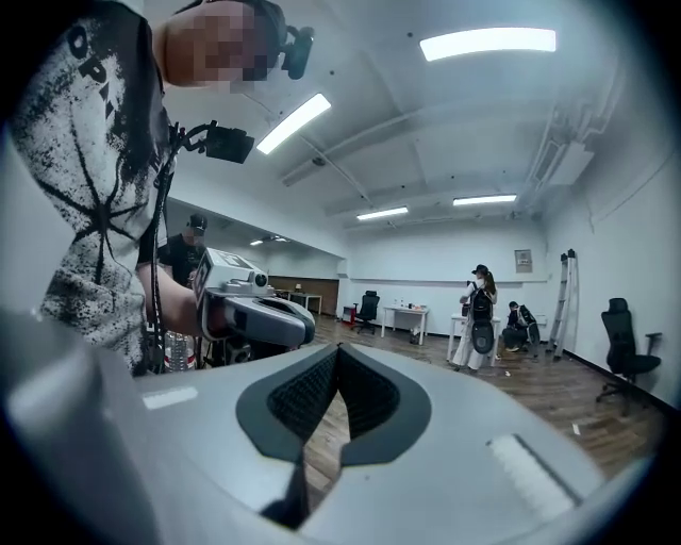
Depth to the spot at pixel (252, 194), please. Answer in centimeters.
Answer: approx. 287.4 cm
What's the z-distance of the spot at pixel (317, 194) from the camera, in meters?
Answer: approx. 3.674 m
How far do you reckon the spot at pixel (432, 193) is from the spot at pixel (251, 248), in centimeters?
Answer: approx. 596.2 cm
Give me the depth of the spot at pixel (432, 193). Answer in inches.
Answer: approx. 119.2 in
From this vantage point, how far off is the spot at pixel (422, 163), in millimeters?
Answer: approx. 2388 mm
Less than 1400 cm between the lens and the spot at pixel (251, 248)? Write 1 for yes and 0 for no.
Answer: 1
